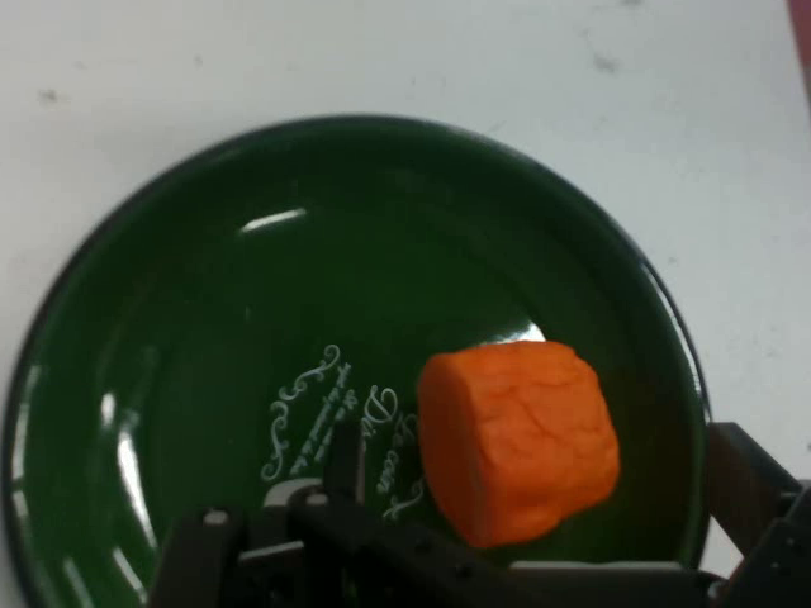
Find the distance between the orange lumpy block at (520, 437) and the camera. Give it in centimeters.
21.9 centimeters
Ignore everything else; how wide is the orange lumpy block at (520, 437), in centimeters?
6.4 centimeters
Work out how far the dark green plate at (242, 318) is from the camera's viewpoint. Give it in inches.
11.1 inches
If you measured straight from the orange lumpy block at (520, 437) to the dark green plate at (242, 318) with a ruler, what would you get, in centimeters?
11.6 centimeters
